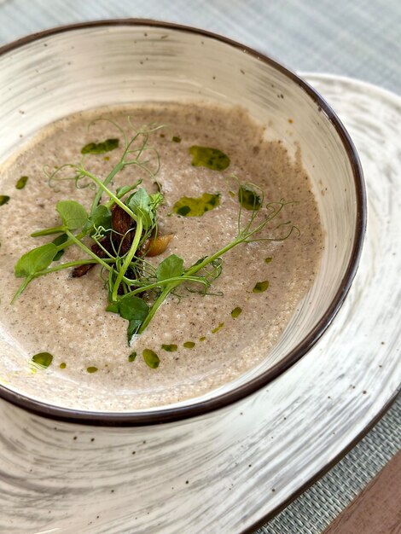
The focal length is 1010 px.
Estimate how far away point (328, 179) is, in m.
0.383
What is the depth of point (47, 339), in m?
0.366
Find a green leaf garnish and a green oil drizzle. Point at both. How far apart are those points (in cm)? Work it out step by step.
Green leaf garnish: pixel (35, 260), depth ~ 37.7 cm
Green oil drizzle: pixel (196, 205), depth ~ 39.8 cm
Gap in the image plane ~ 6.4 cm
Depth gap = 39.8 - 37.7 = 2.1 cm
Straight-line distance = sqrt(gap in the image plane**2 + depth gap**2) = sqrt(6.4**2 + 2.1**2) = 6.7 cm
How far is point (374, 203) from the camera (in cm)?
40.1
